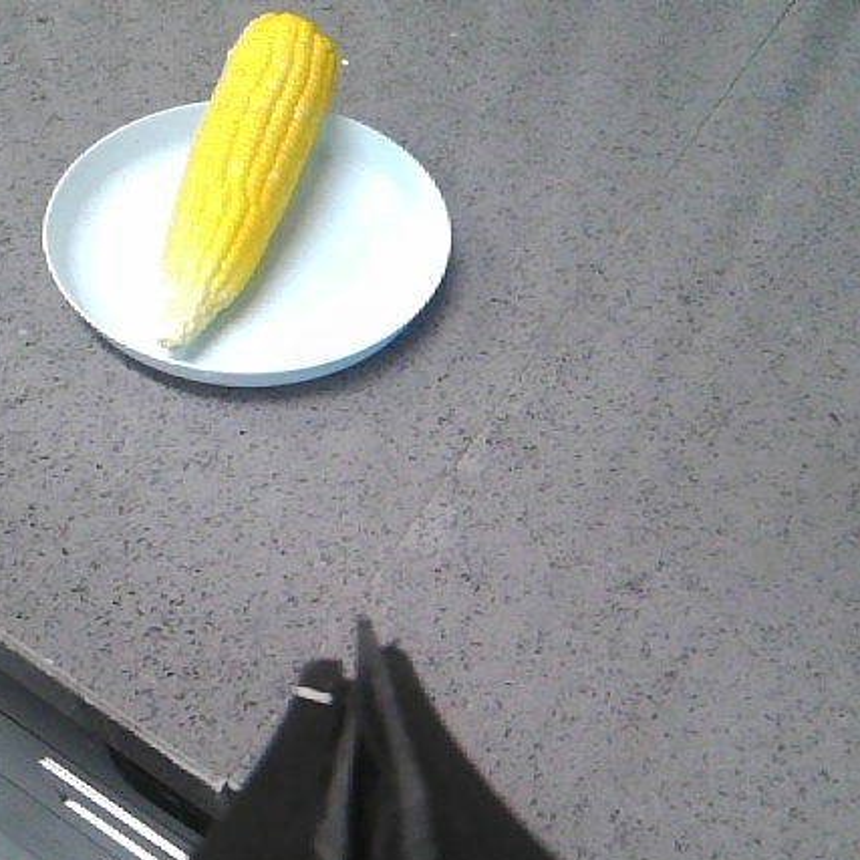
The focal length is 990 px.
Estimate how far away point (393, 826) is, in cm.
7.9
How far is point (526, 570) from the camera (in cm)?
37.5
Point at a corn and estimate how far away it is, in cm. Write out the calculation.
Position in the image: (252, 146)
Opposite edges: (188, 163), (286, 204)
Span in the image = √((286 − 188)² + (204 − 163)²) = 106 px
Real span ≈ 4.6 cm
Depth = focal length × real span ÷ span in the image = 990 × 4.6 ÷ 106 = 43.0 cm
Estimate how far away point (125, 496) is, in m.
0.385
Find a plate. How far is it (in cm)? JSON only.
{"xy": [359, 250], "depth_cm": 47.1}
